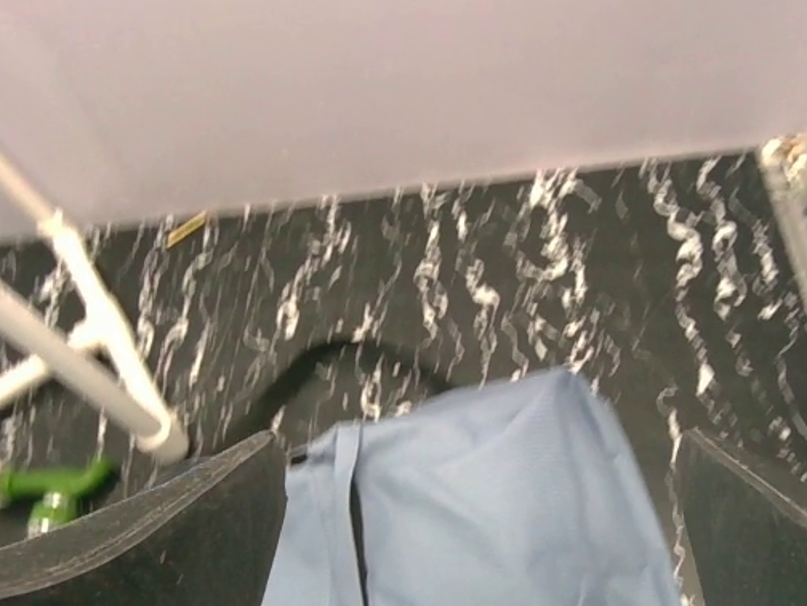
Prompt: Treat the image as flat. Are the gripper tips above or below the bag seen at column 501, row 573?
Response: Above

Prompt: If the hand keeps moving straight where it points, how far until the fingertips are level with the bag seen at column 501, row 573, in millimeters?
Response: 87 millimeters

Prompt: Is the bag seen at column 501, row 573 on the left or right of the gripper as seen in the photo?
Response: Right

